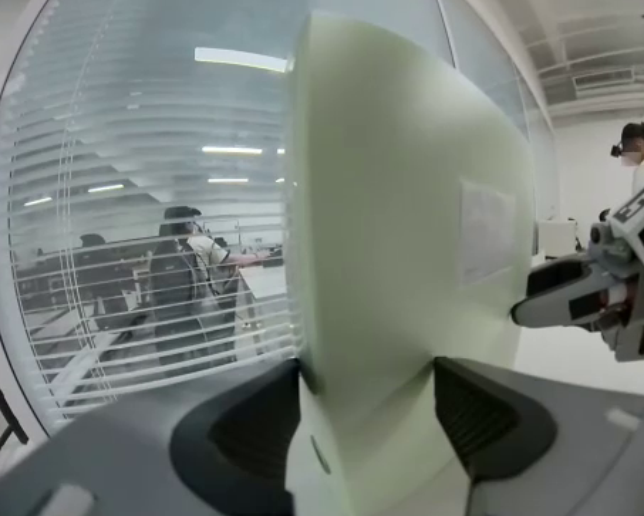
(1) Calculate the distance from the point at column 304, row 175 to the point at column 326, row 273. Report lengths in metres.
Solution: about 0.029 metres
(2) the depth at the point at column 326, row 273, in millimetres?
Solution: about 65 millimetres
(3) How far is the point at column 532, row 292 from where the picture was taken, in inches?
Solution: about 6.3 inches
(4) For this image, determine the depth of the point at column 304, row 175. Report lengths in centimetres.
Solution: about 6.0 centimetres
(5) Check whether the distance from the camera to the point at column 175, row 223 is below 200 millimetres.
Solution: no
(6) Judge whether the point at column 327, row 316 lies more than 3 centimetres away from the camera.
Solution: yes
